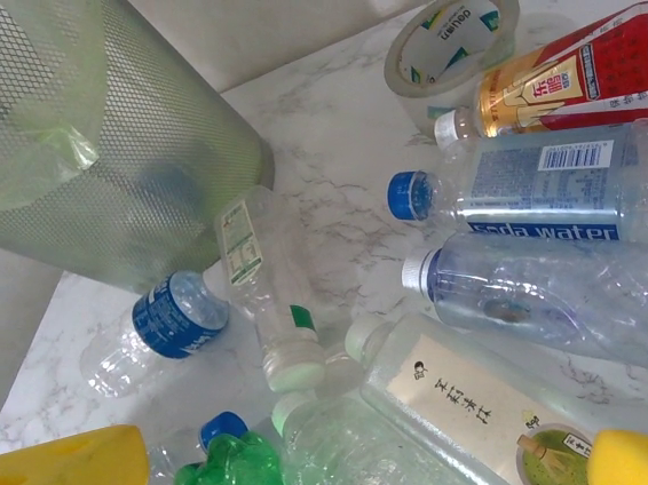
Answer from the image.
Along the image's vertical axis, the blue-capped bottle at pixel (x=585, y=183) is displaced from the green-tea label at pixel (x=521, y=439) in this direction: up.
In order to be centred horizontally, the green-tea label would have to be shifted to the left.
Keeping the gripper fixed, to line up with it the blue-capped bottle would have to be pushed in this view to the left.
